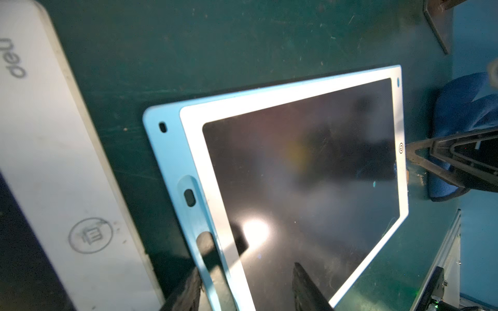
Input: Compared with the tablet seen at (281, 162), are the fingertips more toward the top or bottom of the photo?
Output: bottom
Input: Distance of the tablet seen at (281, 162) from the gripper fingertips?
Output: roughly 63 millimeters
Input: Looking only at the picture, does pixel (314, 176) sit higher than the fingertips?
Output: yes
